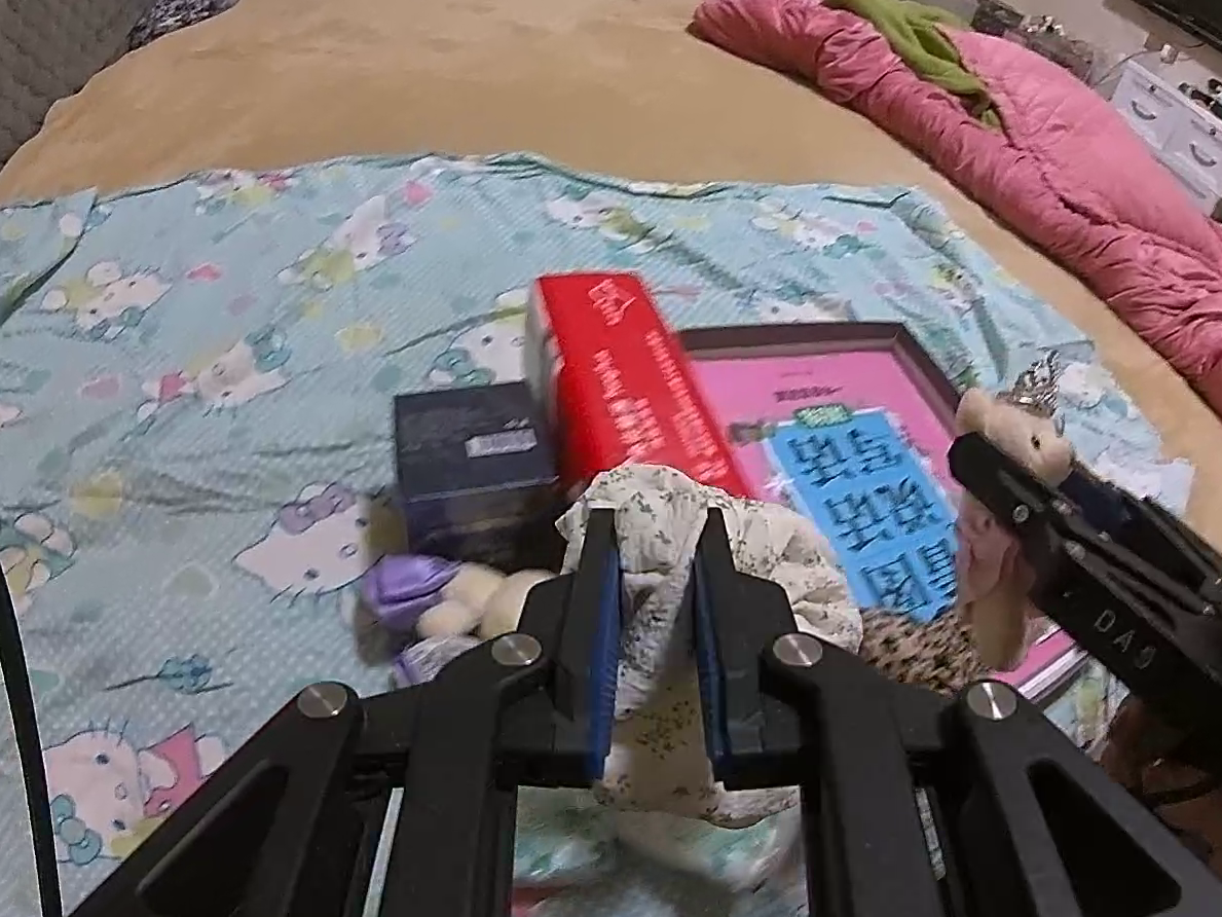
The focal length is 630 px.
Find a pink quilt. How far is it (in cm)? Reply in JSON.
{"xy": [1026, 158], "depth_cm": 85.7}
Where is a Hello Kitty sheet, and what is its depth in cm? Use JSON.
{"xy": [151, 366], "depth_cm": 32.6}
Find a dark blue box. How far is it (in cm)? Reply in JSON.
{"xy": [472, 461], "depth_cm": 27.8}
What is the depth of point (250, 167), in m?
0.51
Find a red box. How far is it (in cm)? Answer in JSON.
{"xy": [626, 384], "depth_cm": 30.1}
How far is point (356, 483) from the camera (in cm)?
32.3
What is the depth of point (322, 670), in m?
0.23
